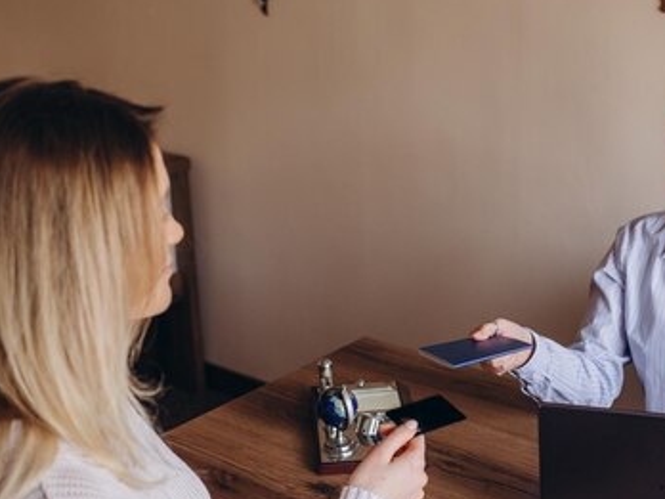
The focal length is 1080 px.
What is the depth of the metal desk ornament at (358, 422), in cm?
157.9
